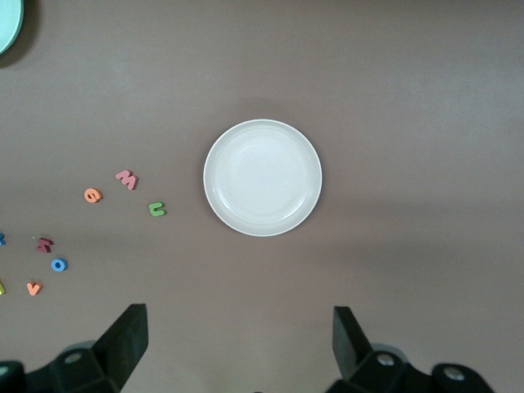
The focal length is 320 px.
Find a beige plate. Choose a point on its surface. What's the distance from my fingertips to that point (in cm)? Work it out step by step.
Where the fingertips would meet: at (243, 313), depth: about 16.4 cm
Beige plate: at (262, 177), depth: about 55.2 cm
Ahead = object depth - fingertip depth = 55.2 - 16.4 = 38.8 cm
Right of the fingertips: about 0.8 cm
Down from the fingertips: about -9.5 cm
Straight-line distance = sqrt(ahead^2 + right^2 + down^2) = sqrt(38.8^2 + 0.8^2 + (-9.5)^2) = 40.0 cm
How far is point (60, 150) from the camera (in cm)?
55.0
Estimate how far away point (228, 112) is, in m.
0.53
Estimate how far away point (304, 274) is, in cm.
59.1
